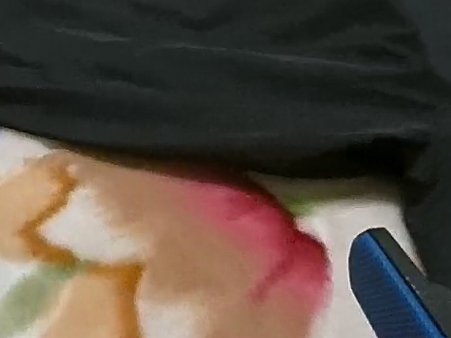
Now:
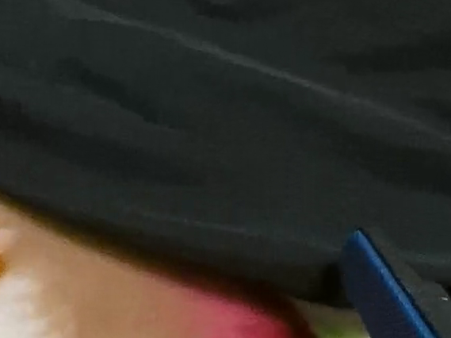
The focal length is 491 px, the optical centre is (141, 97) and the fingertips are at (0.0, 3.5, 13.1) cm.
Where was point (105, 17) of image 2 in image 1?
[123, 39]
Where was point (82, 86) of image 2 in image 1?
[114, 79]
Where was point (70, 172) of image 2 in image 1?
[110, 123]
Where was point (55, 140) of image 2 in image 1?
[99, 108]
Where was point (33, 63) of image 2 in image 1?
[80, 71]
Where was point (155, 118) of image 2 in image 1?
[160, 88]
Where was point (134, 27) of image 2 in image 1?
[142, 42]
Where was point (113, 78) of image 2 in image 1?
[131, 71]
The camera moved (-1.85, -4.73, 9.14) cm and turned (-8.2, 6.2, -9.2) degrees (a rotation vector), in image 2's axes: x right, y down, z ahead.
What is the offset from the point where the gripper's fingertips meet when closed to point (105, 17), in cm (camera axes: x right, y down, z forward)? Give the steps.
In image 1: (123, 39)
Lens distortion: small
With the camera's turn undone = (123, 39) rotated by (8.2, -6.2, 9.2) degrees = (84, -41)
Parallax in y = -41 - 17 = -58 px
Pixels from centre = -41 - 97 = -138 px
Depth = (focal length · move down - pixels from centre · move ahead) / parallax = (491 · (-4.73) - (-138) · 9.14) / (-58) = (-2322.43 - (-1261.32)) / (-58) = -1061.11 / (-58) = 18.3 cm
Right of the camera = (x - centre x) · depth / focal length = (105 - 141) · 18.3 / 491 = -1.3 cm
Down from the camera = (y - centre y) · depth / focal length = (17 - 97) · 18.3 / 491 = -3.0 cm
From the fingertips = (right, down, depth) - fingertips = (-1.3, -3.0, 18.3) - (0.0, 3.5, 13.1) = (-1.3, -6.5, 5.2) cm
Would closing now pinch that exact spot? no
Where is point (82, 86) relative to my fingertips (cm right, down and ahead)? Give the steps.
In image 1: (114, 79)
Lens distortion: small
With the camera's turn undone = (114, 79) rotated by (8.2, -6.2, 9.2) degrees = (69, -1)
Parallax in y = -1 - 86 = -87 px
Pixels from centre = -1 - 97 = -98 px
Depth = (focal length · move down - pixels from centre · move ahead) / parallax = (491 · (-4.73) - (-98) · 9.14) / (-87) = (-2322.43 - (-895.72)) / (-87) = -1426.71 / (-87) = 16.4 cm
Right of the camera = (x - centre x) · depth / focal length = (82 - 141) · 16.4 / 491 = -2.0 cm
Down from the camera = (y - centre y) · depth / focal length = (86 - 97) · 16.4 / 491 = -0.4 cm
From the fingertips = (right, down, depth) - fingertips = (-2.0, -0.4, 16.4) - (0.0, 3.5, 13.1) = (-2.0, -3.9, 3.3) cm
Would closing now pinch that exact spot? no
